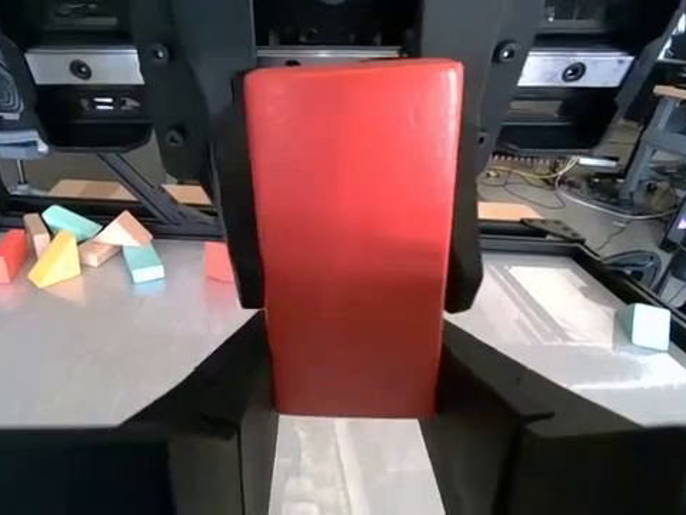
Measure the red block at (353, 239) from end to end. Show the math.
True size ≈ 6.1 cm
Opposite edges: (353, 66), (353, 415)
Apparent size = 415 - 66 = 349 px
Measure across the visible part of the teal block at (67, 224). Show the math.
True size ≈ 5.7 cm
Opposite edges: (43, 213), (94, 237)
Apparent size = √((94 - 43)² + (237 - 213)²) = 56 px
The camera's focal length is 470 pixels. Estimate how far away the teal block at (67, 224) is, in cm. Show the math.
Distance from the camera = focal length · true size / apparent size = 470 · 5.7 / 56 = 47.8 cm
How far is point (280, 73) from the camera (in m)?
0.071
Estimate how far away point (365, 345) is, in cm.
8.3
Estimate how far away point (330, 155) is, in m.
0.073
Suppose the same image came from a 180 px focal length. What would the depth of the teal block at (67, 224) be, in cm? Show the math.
Distance from the camera = focal length · true size / apparent size = 180 · 5.7 / 56 = 18.3 cm
